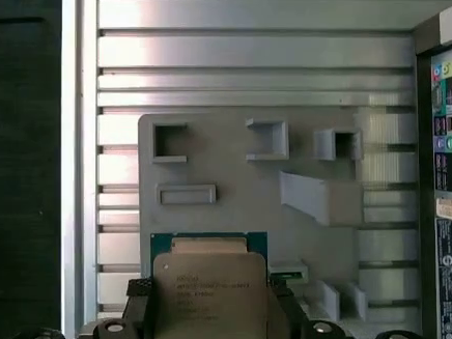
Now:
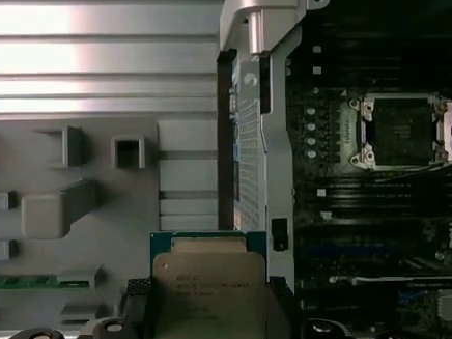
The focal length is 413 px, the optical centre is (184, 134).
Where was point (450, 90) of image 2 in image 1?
out of view
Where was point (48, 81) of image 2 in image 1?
[245, 74]
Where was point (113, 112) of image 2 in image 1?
[311, 105]
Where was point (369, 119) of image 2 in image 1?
out of view
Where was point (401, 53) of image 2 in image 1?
out of view
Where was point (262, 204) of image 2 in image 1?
out of view
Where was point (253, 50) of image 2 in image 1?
out of view
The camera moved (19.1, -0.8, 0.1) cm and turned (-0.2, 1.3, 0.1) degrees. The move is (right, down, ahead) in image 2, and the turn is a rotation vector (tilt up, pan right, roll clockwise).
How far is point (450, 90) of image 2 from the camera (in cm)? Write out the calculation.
Match in image 1: out of view, so can't triangulate
Estimated depth: about 39.9 cm
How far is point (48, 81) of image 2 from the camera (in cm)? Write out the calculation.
Match in image 1: (245, 74)
Lens distortion: small
With the camera's turn undone = (245, 74) rotated by (0.2, -1.3, -0.1) degrees = (235, 73)
Shift in x = 235 - 48 = 187 px
Pixels from centre = 235 - 184 = 51 px
Depth = (focal length * move right - pixels from centre * move ahead) / shift = (413 * 19.1 - 51 * 0.1) / 187 = (7888.3 - 5.1) / 187 = 7883.2 / 187 = 42.2 cm
